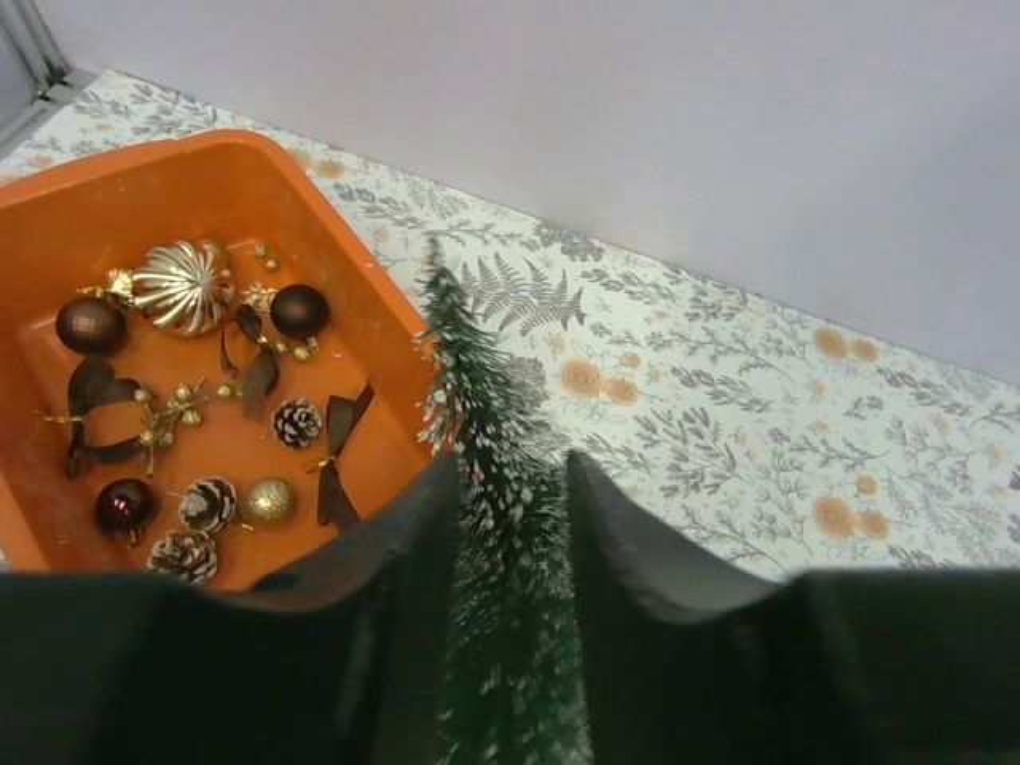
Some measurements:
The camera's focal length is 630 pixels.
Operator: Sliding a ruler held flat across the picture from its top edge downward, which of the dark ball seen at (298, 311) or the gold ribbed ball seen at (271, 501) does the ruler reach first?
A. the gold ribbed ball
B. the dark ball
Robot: B.
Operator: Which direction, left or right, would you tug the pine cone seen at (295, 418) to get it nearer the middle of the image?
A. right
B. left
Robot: A.
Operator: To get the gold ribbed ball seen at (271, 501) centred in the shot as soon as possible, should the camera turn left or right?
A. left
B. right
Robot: A.
